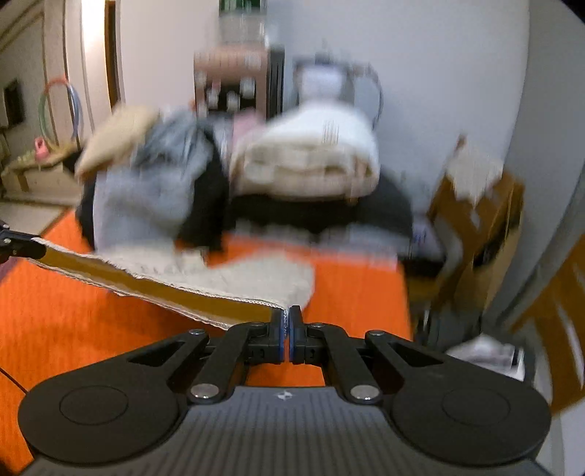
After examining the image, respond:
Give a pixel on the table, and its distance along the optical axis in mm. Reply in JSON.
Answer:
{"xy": [73, 330], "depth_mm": 312}

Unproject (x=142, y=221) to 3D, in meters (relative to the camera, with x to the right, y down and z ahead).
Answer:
(-0.240, -0.042, 0.402)

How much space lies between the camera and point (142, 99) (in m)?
1.065

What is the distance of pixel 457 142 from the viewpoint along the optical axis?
3.021ft

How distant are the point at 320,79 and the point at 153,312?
0.673m

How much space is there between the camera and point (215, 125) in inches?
19.80

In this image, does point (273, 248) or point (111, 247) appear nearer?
point (111, 247)

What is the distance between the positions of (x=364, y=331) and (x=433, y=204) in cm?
90.8

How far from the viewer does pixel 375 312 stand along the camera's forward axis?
37.8 cm

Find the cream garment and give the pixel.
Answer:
(234,278)

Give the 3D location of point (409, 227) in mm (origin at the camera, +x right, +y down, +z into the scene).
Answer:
(234, -38, 485)

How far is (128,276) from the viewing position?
0.593 feet

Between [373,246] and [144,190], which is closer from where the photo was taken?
[144,190]

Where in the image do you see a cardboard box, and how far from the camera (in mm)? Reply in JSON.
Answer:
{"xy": [475, 227], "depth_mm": 775}

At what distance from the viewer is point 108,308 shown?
0.354 meters

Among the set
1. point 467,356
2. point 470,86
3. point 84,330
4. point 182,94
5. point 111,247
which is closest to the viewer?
point 84,330

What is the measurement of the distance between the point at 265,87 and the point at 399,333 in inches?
32.30

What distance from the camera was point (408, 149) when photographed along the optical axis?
99.5cm

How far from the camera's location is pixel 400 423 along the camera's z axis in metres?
0.043

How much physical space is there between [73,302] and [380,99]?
3.085ft
